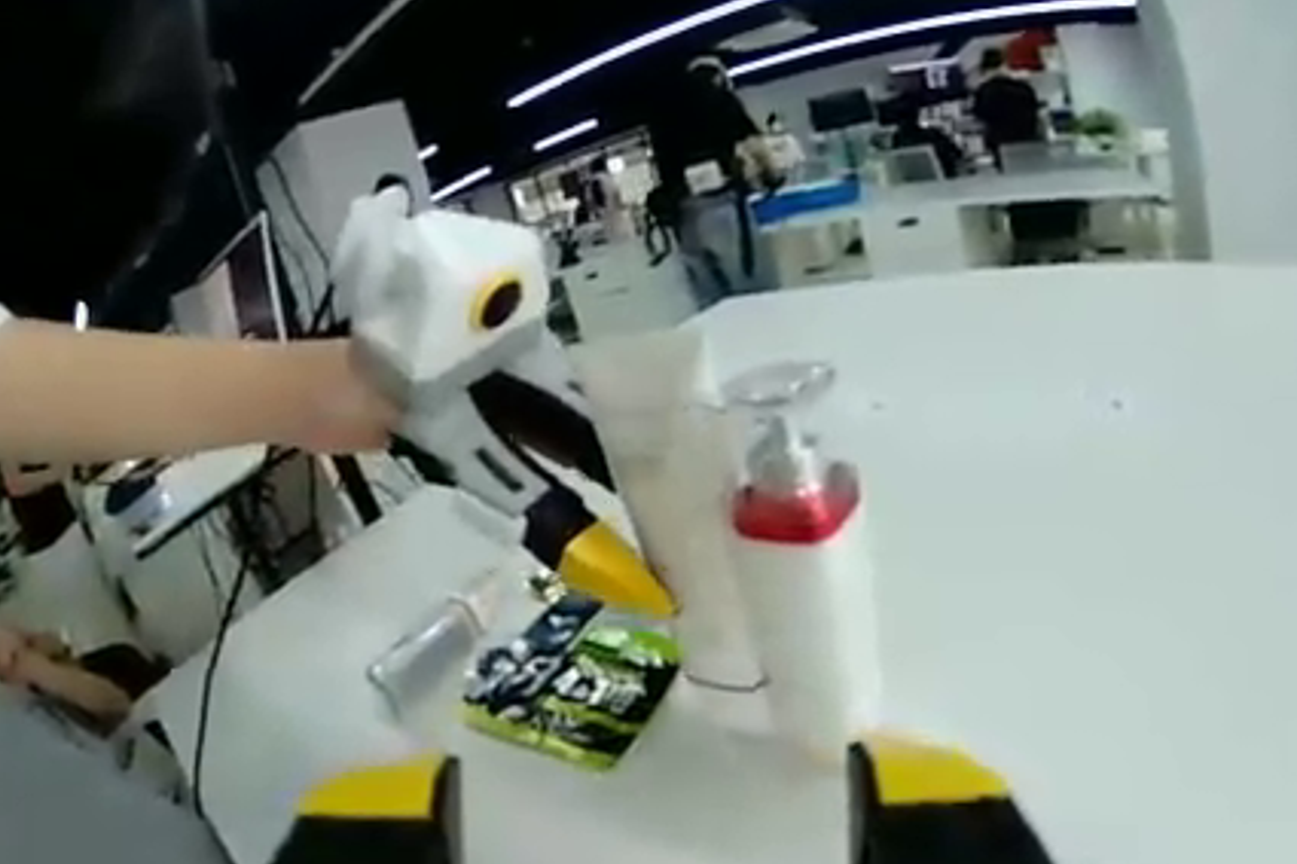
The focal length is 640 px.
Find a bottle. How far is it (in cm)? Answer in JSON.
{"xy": [798, 526], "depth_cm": 19.9}
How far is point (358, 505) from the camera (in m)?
0.84
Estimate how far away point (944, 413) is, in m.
0.52
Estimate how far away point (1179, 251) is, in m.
1.94
